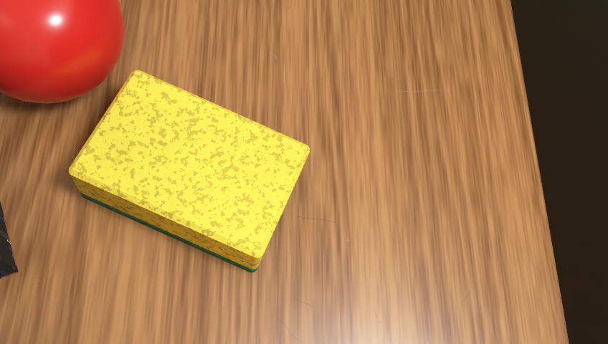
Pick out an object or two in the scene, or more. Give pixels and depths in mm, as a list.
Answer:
- sponge (190, 170): 242 mm

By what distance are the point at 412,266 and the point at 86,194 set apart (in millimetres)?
153

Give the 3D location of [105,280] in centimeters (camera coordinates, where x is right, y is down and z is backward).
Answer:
(-8.6, 4.7, -24.9)

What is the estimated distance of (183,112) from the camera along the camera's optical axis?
25.2 centimetres

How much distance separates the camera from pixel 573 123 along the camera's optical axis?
0.510 meters

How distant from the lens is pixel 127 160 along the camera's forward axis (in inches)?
9.41

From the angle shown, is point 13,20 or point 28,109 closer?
point 13,20

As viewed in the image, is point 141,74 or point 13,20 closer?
point 13,20

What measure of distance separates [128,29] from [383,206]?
0.524 ft

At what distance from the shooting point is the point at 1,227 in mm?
239

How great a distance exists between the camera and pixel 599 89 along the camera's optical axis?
47.8 cm

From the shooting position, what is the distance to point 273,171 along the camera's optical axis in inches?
9.76

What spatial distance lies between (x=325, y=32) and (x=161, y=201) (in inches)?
5.55

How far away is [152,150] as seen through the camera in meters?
0.242

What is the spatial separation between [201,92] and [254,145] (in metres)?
0.058

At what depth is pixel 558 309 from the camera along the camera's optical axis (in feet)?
0.914

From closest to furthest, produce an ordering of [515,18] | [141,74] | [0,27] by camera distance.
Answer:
[0,27] → [141,74] → [515,18]

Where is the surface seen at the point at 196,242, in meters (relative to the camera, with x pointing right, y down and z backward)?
(-0.047, 0.031, -0.250)
